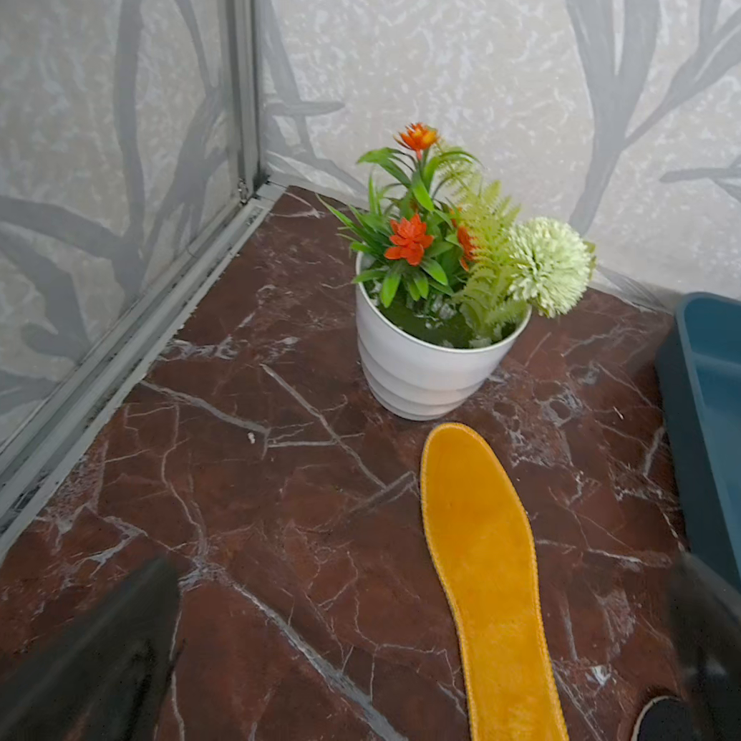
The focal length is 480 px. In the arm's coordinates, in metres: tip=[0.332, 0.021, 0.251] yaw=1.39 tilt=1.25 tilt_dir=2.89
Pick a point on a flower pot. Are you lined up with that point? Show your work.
Flower pot: at (422, 378)
Spot straight below the gripper: (330, 728)
Error right in the image ≈ 0.032 m
Error up in the image ≈ 0.166 m
Image right, in the arm's axes = (cos(yaw), sin(yaw)) = (cos(1.39), sin(1.39)) = (0.180, 0.984)
Image up, in the arm's axes = (-sin(yaw), cos(yaw)) = (-0.984, 0.180)
Move = error right × image right + error up × image up = 0.032 × (0.180, 0.984) + 0.166 × (-0.984, 0.180) = (-0.158, 0.061) m
Target = tip + move = (0.332, 0.021) + (-0.158, 0.061) = (0.174, 0.082) m
Distance to move = √((-0.158)² + 0.061²) = 0.169 m
Lined up (within 0.02 m)? 0.169 ≥ 0.02, so no
